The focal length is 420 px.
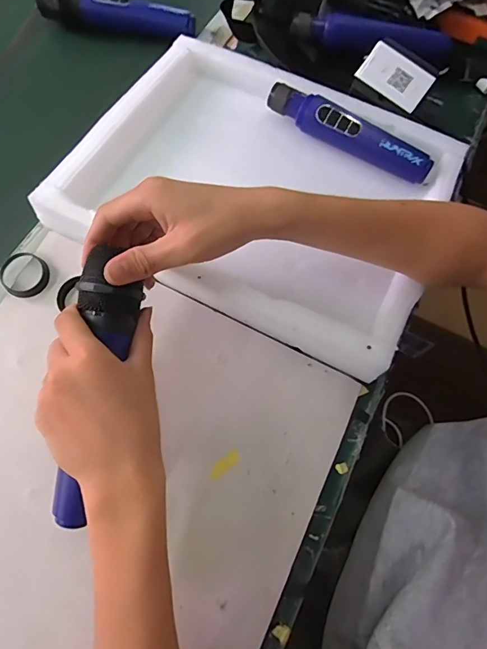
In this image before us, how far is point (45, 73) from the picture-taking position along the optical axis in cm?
54.3

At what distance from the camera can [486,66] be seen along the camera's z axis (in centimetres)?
55.3

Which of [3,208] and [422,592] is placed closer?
[422,592]

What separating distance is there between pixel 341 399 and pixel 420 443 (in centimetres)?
14.8

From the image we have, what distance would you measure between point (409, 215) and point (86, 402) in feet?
0.912

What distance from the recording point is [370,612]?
39.6 cm

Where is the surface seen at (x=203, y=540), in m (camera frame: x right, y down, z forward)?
(-0.032, 0.174, 0.335)

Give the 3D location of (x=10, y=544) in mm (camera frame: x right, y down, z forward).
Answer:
(-181, 171, 322)

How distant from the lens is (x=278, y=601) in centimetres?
32.3

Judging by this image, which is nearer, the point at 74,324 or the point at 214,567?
the point at 74,324

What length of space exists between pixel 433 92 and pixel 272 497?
20.78 inches

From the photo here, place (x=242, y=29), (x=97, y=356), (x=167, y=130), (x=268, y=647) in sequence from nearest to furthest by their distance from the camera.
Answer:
(x=97, y=356), (x=268, y=647), (x=167, y=130), (x=242, y=29)

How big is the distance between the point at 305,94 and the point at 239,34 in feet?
0.523

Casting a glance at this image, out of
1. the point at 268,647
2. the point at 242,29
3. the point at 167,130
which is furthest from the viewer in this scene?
the point at 242,29

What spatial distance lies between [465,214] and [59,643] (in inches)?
18.19

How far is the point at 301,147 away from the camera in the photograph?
1.539 feet

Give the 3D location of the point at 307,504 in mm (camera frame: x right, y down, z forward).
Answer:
(55, 154, 354)

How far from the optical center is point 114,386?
0.272m

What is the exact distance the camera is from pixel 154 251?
287 millimetres

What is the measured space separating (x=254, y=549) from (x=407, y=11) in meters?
0.641

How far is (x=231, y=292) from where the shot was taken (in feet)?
1.204

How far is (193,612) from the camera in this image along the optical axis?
319 mm
